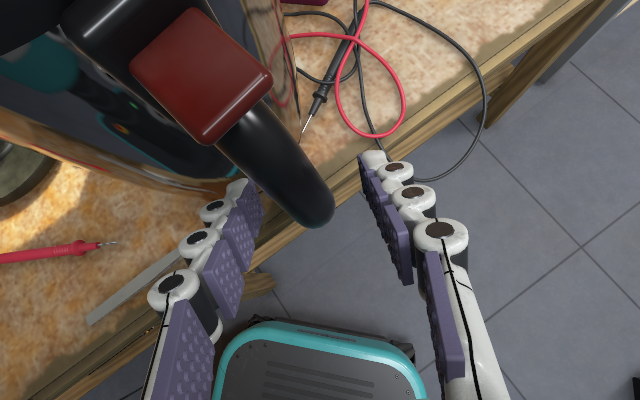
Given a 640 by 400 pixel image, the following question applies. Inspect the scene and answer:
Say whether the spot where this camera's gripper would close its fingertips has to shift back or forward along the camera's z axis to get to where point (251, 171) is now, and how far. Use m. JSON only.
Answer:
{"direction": "back", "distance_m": 0.043}

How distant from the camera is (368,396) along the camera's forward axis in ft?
2.235

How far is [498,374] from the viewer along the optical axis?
0.203 feet

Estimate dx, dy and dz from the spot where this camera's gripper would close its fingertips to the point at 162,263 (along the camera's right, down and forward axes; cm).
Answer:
(-12.1, 5.0, 10.6)

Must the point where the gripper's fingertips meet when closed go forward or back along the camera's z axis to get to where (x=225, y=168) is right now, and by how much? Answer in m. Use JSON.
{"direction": "forward", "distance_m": 0.027}

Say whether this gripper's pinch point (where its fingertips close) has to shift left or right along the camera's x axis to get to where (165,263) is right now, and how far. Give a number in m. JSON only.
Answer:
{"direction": "left", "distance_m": 0.118}

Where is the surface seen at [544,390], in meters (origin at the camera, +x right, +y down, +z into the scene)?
(0.598, 0.508, 0.851)

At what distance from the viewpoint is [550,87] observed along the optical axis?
1.020m

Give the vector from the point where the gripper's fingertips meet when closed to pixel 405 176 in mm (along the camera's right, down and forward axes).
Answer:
(39, -10, -22)

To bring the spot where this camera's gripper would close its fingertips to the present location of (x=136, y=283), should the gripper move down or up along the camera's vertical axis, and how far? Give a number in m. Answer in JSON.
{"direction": "down", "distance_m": 0.066}

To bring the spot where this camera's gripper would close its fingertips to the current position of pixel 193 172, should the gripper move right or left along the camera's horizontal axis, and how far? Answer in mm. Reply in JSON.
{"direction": "left", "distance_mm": 60}

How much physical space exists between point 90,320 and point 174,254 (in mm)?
87

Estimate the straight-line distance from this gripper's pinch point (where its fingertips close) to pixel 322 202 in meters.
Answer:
0.010

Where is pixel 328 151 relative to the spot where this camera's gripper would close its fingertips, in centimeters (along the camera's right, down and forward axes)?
(1.2, -4.1, 11.7)

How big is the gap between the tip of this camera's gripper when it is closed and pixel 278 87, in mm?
64

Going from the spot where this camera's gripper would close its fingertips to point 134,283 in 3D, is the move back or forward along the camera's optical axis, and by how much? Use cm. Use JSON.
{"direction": "forward", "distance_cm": 10.7}

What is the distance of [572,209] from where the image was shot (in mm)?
937

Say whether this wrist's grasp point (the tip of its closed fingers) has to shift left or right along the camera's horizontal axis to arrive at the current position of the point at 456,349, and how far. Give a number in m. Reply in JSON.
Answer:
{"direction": "right", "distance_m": 0.031}
